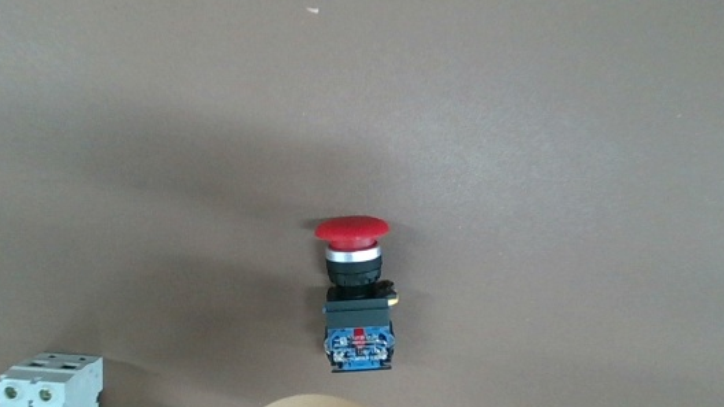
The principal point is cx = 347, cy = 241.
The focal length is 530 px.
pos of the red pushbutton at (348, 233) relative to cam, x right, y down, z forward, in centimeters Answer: (0.1, -0.4, 26.2)
